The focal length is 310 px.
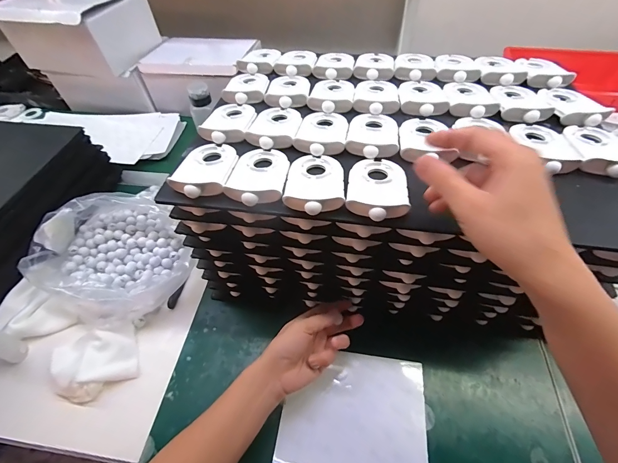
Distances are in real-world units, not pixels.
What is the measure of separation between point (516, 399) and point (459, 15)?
4.016ft

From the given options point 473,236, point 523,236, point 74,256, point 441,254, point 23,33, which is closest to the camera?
point 523,236

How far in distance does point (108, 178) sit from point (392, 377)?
0.672 m

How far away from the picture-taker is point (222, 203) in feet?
1.054

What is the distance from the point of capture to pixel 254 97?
424 millimetres

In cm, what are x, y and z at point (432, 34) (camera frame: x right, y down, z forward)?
(45.7, -72.5, 114.6)

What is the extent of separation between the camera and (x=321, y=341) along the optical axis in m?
0.403

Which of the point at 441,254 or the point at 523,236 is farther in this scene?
the point at 441,254

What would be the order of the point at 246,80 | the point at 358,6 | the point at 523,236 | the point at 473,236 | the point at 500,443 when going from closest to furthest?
the point at 523,236, the point at 473,236, the point at 500,443, the point at 246,80, the point at 358,6

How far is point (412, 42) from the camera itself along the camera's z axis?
1172 mm

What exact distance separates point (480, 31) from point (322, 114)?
43.50 inches

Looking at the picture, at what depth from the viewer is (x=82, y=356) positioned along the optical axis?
41.3 cm

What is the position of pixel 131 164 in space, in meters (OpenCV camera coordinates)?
(-0.390, -0.147, 0.685)

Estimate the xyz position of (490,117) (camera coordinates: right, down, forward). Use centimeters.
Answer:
(22.8, -14.4, 39.2)

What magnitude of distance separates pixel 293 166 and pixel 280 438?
318mm

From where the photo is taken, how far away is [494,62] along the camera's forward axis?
18.24 inches

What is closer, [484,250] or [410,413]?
[484,250]

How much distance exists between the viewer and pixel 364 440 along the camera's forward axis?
36.5 cm

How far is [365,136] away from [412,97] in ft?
0.338

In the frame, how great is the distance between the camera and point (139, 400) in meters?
0.397

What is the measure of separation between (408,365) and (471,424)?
0.092 meters

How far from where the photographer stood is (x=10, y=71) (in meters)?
1.011

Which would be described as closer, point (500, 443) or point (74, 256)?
point (500, 443)
